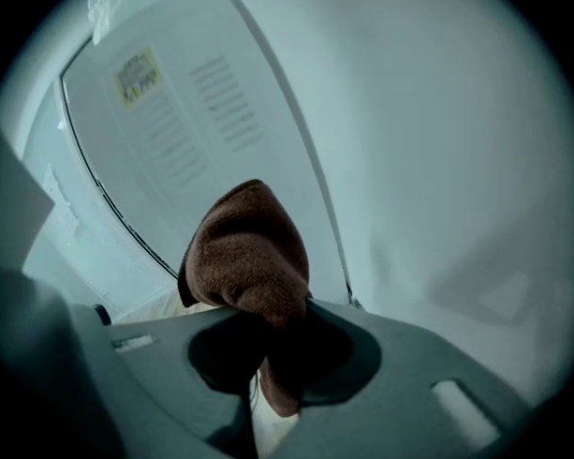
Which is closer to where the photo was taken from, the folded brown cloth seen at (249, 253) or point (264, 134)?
The folded brown cloth seen at (249, 253) is closer to the camera.
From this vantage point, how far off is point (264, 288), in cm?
Around 7.7 cm.
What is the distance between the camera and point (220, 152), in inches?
Its depth is about 6.0 in.
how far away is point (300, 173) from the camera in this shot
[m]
About 0.199 m from the camera.
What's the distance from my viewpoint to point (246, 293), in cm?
The camera is 7.5 cm from point (246, 293).
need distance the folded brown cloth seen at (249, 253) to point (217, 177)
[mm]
About 135 mm, straight-line.
